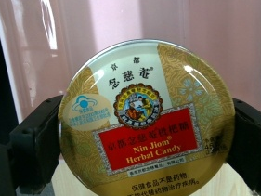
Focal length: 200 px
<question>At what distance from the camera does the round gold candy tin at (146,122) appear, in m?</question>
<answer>Looks like 0.066 m.</answer>
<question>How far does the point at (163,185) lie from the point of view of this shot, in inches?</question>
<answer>The point at (163,185) sits about 2.9 in away.</answer>
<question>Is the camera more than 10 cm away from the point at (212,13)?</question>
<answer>yep</answer>
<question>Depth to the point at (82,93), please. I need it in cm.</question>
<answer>I'd estimate 6.4 cm.</answer>
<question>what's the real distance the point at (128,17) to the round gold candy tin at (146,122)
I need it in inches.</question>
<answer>The distance is about 7.6 in.</answer>
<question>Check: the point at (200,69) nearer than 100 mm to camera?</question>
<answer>yep</answer>
